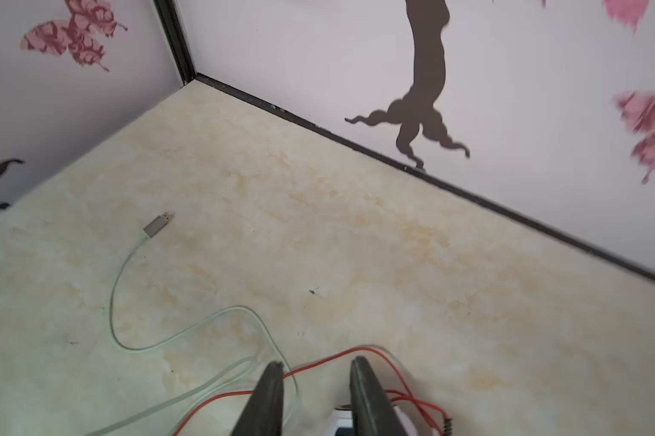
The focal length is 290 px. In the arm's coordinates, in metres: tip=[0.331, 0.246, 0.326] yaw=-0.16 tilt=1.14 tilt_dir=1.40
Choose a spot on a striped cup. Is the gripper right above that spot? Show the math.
Striped cup: at (339, 432)
Spot straight below the gripper: (308, 432)
Gap right in the picture ≈ 0.029 m
Gap up in the picture ≈ -0.004 m
Picture right, in the arm's axes = (cos(yaw), sin(yaw)) = (cos(-0.16), sin(-0.16)) = (0.987, -0.159)
Picture up, in the arm's axes = (-sin(yaw), cos(yaw)) = (0.159, 0.987)
Move = gap right × picture right + gap up × picture up = 0.029 × (0.987, -0.159) + (-0.004) × (0.159, 0.987) = (0.028, -0.009) m
Target = tip + move = (0.331, 0.246) + (0.028, -0.009) = (0.359, 0.237) m
Length of the move = √(0.028² + (-0.009)²) = 0.029 m
Lined up (within 0.02 m)? 0.029 ≥ 0.02, so no
